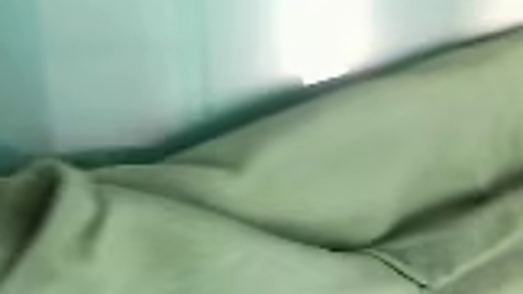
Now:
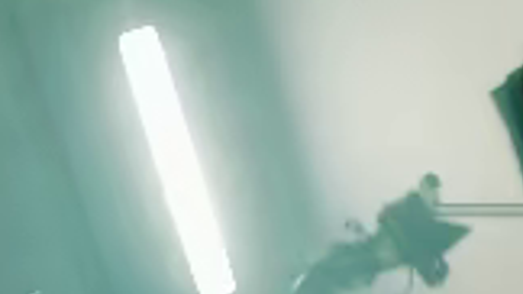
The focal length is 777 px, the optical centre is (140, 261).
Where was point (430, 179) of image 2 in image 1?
out of view
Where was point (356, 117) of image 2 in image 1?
out of view
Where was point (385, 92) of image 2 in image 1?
out of view
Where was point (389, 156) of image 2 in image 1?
out of view
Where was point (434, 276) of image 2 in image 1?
out of view
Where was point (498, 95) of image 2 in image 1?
out of view
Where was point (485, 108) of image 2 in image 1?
out of view
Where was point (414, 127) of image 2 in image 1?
out of view
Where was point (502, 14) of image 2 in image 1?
out of view
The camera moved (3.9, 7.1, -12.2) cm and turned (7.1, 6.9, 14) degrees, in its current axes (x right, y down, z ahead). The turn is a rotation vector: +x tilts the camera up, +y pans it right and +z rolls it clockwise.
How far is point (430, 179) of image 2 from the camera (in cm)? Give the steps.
In image 1: out of view, so can't triangulate
Depth by eye ≈ 65.3 cm
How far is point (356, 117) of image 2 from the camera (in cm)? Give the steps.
In image 1: out of view, so can't triangulate
Depth by eye ≈ 59.4 cm
